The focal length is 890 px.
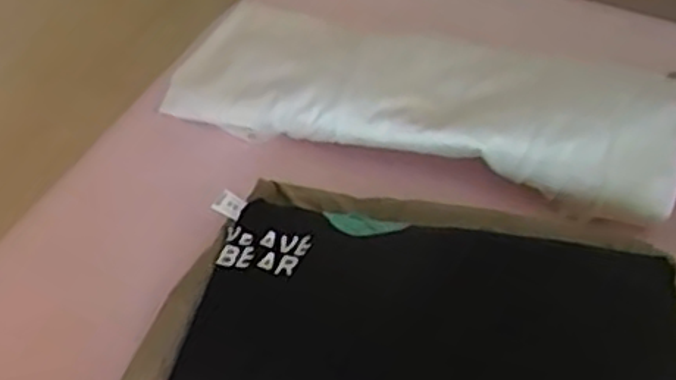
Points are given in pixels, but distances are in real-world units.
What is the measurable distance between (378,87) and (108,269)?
0.233 meters

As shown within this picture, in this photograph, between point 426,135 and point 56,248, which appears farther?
point 56,248

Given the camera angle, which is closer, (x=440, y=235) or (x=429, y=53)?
(x=440, y=235)

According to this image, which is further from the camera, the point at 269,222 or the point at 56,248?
the point at 56,248

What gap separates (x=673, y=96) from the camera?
593mm

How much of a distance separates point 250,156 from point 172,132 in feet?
0.192

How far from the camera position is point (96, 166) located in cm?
61.4

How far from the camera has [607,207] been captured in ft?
1.836

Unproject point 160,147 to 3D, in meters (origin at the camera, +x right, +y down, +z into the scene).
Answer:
(-0.122, -0.029, 0.612)

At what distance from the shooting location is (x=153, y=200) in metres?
0.615

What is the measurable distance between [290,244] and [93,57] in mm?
1445

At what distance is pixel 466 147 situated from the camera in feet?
1.857

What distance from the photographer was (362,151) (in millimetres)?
591

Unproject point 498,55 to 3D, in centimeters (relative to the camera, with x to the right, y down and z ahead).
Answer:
(11.3, -9.5, 62.5)

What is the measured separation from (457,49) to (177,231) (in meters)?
0.237

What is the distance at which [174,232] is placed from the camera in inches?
24.42

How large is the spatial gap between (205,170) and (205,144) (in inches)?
0.76

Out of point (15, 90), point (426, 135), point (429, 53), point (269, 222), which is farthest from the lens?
point (15, 90)

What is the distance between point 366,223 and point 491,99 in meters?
0.138

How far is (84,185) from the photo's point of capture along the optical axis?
0.620 metres

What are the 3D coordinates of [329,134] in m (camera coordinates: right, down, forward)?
(-0.005, -0.037, 0.590)

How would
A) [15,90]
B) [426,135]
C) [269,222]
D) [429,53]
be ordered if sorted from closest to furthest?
[269,222]
[426,135]
[429,53]
[15,90]

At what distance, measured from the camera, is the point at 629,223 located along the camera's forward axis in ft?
1.835
